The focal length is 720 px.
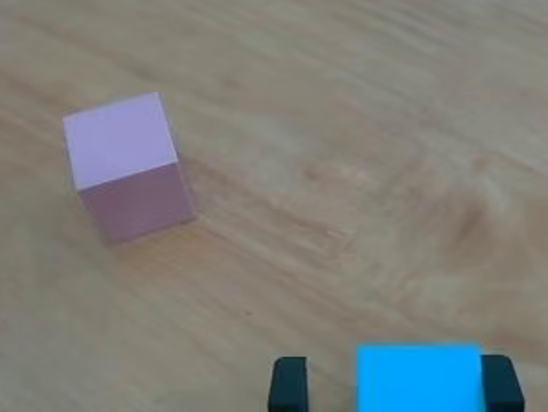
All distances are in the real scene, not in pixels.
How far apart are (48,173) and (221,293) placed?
79 mm

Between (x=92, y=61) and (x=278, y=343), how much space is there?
14.0cm

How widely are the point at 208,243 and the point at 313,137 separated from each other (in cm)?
5.4

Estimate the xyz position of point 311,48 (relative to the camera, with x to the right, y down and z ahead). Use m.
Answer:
(0.015, -0.061, 0.278)

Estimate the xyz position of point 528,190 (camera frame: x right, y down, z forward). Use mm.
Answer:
(84, -5, 231)

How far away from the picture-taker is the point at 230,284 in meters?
0.223

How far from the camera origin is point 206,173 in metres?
0.248

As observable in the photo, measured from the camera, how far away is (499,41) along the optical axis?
0.272 m

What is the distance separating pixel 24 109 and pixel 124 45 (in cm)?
4.5

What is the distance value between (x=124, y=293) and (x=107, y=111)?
0.183 feet

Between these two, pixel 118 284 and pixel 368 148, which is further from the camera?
pixel 368 148

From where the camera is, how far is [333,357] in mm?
206

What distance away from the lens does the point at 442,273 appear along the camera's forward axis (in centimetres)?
21.8

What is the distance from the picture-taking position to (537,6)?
281 millimetres

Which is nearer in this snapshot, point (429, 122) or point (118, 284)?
point (118, 284)

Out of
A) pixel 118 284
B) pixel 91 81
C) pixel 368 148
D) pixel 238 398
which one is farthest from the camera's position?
pixel 91 81

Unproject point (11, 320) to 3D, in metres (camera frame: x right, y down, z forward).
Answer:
(-0.077, 0.034, 0.223)

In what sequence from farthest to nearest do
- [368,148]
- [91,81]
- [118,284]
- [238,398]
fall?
1. [91,81]
2. [368,148]
3. [118,284]
4. [238,398]

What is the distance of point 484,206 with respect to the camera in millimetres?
230

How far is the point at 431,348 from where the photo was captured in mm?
166

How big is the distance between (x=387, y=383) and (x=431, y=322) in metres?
0.053

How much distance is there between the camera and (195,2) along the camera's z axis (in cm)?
30.0
